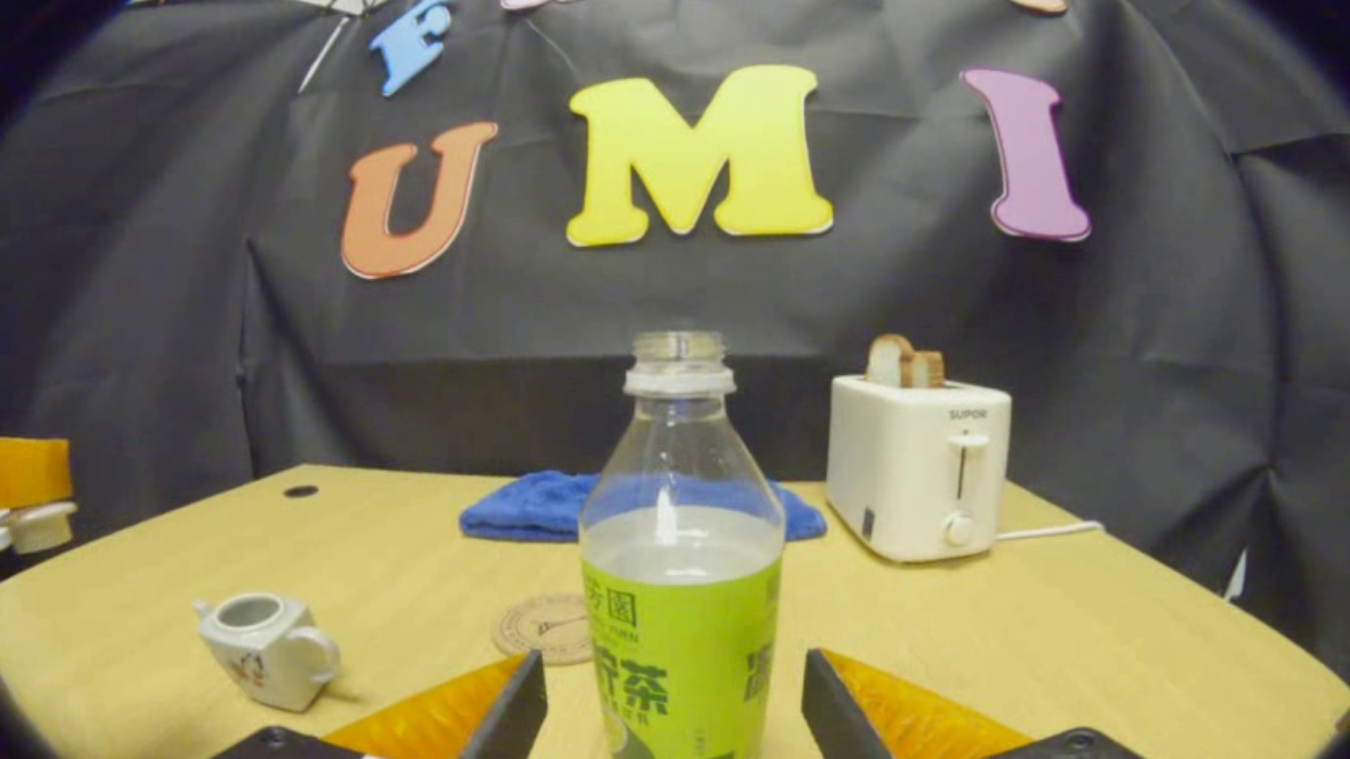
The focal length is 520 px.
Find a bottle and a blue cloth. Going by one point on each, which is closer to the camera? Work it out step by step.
Bottle: pixel (683, 521), depth ~ 14.0 cm
Blue cloth: pixel (532, 505), depth ~ 51.6 cm
Comparison: 14.0 < 51.6
Closer: bottle
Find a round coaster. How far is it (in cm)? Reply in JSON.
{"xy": [540, 626], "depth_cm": 33.1}
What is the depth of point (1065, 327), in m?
0.525
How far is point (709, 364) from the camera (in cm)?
15.2
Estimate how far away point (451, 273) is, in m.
0.721
